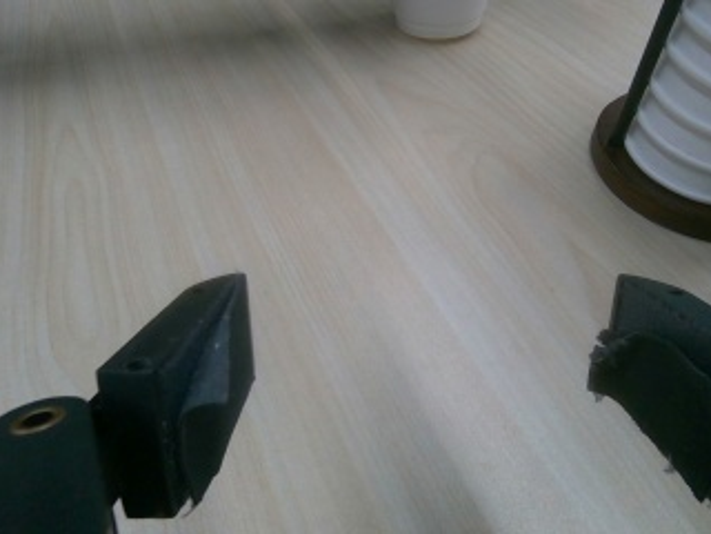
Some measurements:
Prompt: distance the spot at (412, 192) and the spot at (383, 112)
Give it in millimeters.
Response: 66 millimeters

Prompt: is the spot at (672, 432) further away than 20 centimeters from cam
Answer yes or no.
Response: no

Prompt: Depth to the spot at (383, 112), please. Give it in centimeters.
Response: 27 centimeters

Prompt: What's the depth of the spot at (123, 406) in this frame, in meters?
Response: 0.07 meters

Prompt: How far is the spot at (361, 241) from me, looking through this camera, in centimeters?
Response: 21 centimeters

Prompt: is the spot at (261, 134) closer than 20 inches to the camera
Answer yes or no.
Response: yes

